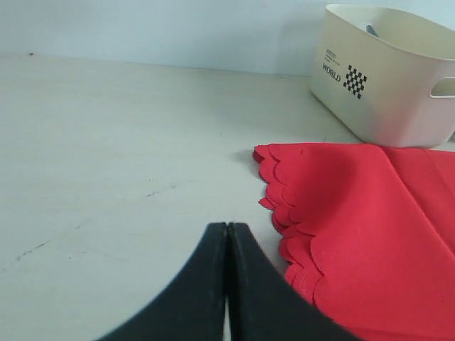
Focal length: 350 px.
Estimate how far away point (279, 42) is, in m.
0.655
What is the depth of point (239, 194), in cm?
39.3
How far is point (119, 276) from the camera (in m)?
0.296
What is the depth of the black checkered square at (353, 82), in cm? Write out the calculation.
Actual size ≈ 3.3 cm
Edges: (348, 90), (361, 72)
Size in pixels = √((361 − 348)² + (90 − 72)²) = 22 px
Depth = focal length × actual size / size in pixels = 350 × 3.3 / 22 = 52.5 cm
